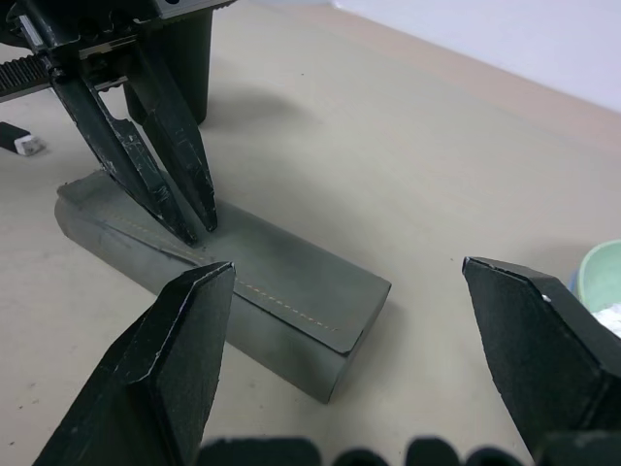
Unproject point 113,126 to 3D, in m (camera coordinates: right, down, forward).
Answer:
(-0.063, -0.035, 0.125)

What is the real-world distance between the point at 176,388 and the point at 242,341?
0.064m

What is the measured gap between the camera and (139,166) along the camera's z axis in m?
0.125

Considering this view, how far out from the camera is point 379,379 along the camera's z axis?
0.453ft

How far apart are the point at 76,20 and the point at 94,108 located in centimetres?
2.5

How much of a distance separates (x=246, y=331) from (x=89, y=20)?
107 millimetres

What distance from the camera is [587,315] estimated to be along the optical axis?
0.214ft

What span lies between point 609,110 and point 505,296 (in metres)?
0.510

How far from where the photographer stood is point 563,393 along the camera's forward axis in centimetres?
6.3

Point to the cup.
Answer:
(185,58)

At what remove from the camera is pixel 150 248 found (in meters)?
0.122

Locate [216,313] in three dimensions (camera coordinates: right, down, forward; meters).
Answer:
(-0.022, 0.020, 0.096)

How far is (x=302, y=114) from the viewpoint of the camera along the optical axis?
288mm

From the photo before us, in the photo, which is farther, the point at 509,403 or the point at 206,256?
the point at 206,256

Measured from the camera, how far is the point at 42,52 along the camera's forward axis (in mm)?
114

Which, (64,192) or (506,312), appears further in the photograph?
(64,192)

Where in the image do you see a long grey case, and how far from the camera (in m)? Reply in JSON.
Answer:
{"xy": [281, 276], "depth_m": 0.126}

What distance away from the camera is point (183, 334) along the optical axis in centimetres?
6.7
